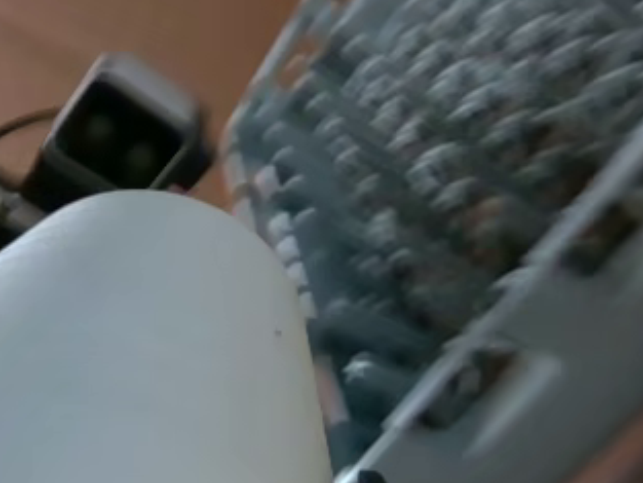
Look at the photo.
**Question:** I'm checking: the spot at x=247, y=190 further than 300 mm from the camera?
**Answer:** yes

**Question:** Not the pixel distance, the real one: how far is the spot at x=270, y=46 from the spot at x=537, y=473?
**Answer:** ~660 mm

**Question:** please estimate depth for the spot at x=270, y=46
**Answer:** ~841 mm

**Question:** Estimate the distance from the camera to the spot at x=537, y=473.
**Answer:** ~305 mm

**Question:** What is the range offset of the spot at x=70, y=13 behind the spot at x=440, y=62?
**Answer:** ~250 mm

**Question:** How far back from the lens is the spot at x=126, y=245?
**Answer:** ~102 mm

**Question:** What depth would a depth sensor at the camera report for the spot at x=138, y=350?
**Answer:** ~75 mm

